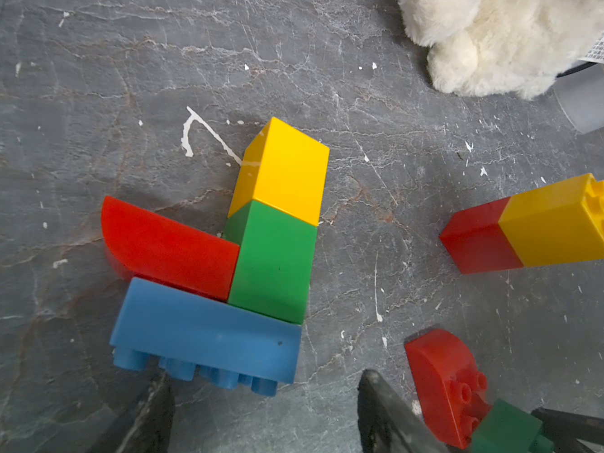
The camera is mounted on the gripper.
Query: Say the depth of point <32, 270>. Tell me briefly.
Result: Close to 9.8cm.
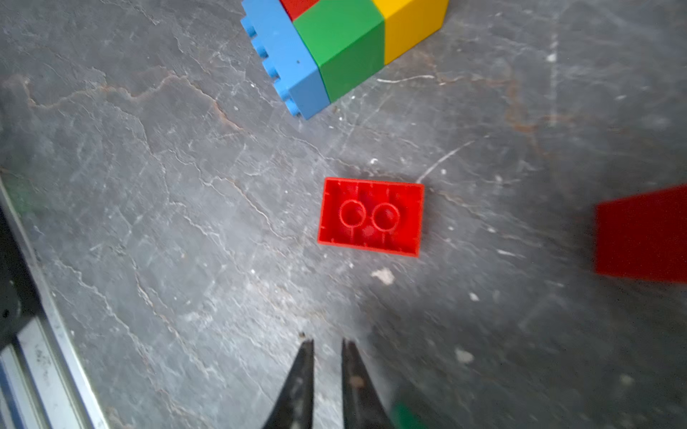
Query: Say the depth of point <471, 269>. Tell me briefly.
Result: Close to 12.3cm.
